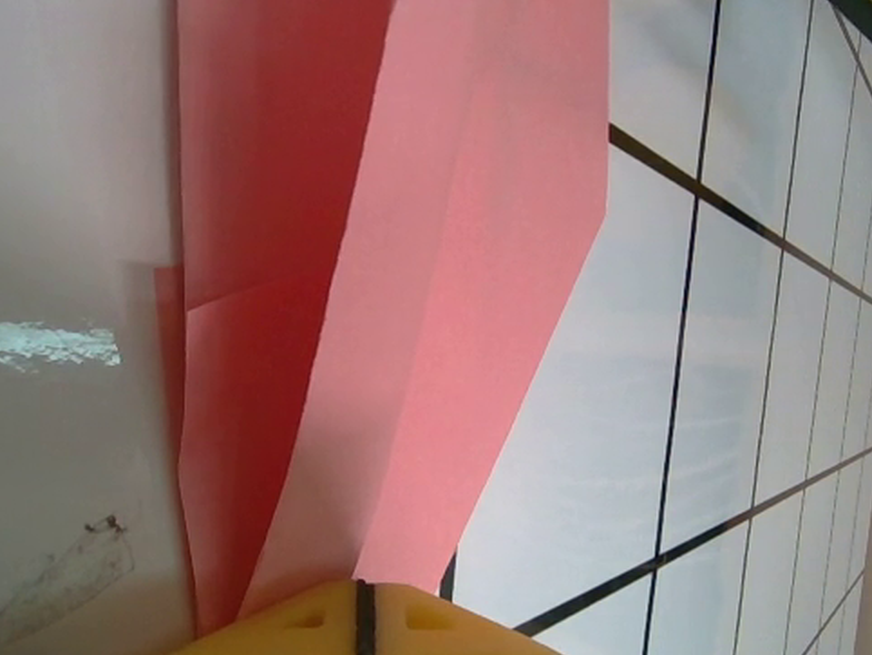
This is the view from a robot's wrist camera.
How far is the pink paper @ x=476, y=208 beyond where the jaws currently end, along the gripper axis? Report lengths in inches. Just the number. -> 1.6
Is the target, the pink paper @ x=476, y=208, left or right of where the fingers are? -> right
